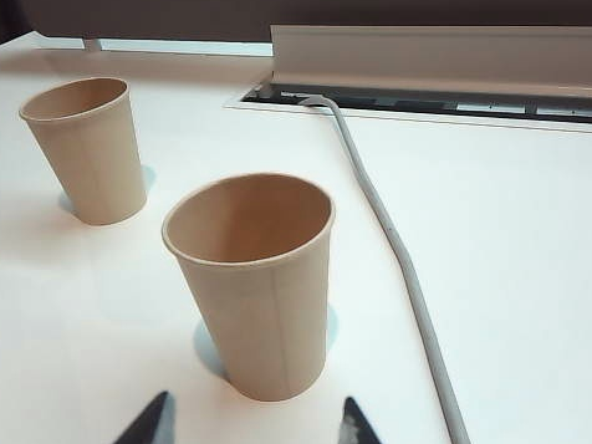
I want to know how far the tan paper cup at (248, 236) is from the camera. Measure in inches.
about 11.5 inches

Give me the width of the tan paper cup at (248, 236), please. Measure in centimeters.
about 6.2 centimeters

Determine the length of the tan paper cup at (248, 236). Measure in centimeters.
about 10.6 centimeters

